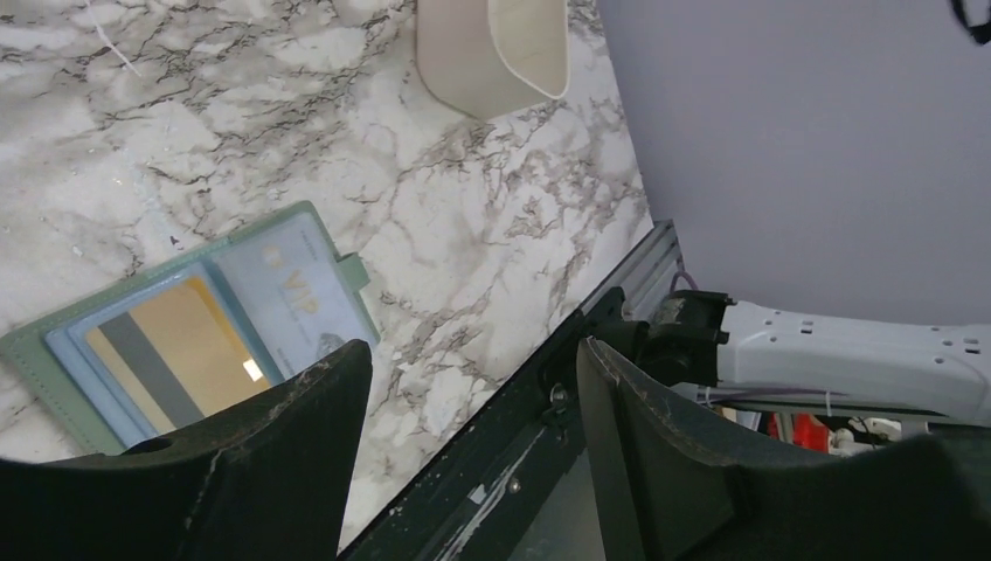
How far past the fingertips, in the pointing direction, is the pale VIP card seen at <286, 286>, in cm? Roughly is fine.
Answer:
10 cm
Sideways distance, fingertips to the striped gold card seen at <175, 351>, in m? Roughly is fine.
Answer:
left: 0.15 m
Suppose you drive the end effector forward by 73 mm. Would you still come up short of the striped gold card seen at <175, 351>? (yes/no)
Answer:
no
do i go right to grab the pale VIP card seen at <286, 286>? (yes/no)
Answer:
no
